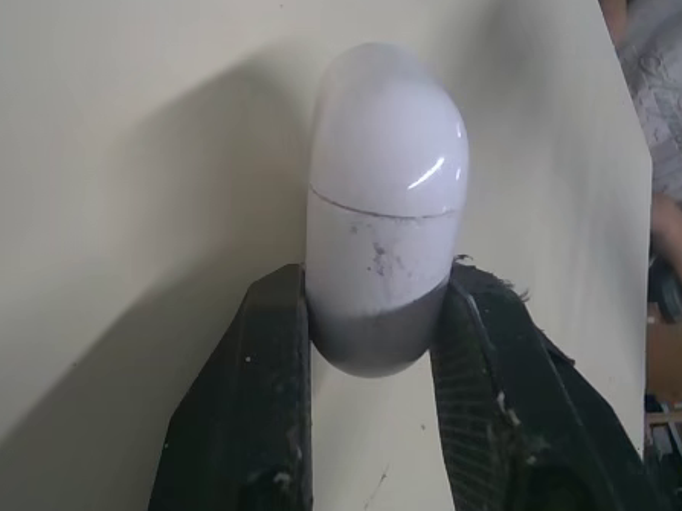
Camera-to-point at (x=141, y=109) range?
Around 91 mm

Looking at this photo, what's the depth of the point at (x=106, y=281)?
Around 82 mm

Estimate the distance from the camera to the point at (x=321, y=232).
Around 77 mm

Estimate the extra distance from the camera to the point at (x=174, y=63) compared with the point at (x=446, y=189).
Around 25 mm

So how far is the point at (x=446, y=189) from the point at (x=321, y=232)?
Around 16 mm

